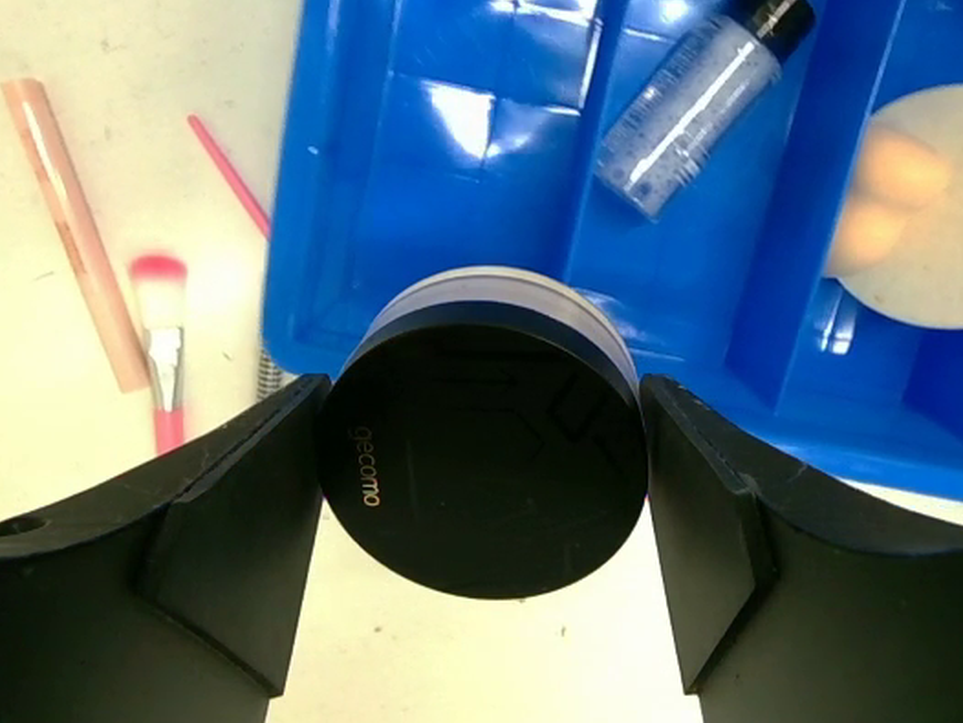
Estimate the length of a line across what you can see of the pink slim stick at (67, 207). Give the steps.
Real size: about 13.1 cm
Edge pixels: (19, 79), (137, 390)
Apparent size = sqrt((137 - 19)^2 + (390 - 79)^2) = 333 px
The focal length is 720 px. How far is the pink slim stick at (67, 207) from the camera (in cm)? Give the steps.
Depth = focal length * real size / apparent size = 720 * 13.1 / 333 = 28.3 cm
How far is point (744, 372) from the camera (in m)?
0.283
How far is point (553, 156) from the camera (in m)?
0.285
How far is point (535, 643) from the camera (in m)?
0.342
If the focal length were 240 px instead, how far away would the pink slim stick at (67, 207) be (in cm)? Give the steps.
Depth = focal length * real size / apparent size = 240 * 13.1 / 333 = 9.4 cm
